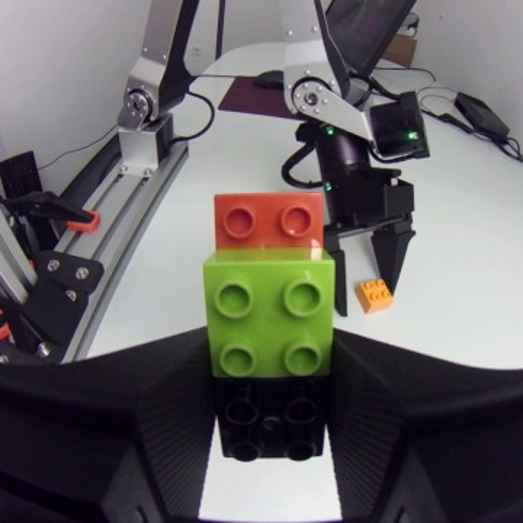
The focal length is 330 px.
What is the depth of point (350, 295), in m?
0.38
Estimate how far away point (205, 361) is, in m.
0.08
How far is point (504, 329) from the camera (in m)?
0.36
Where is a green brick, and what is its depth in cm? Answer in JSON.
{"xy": [268, 284], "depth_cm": 8.2}
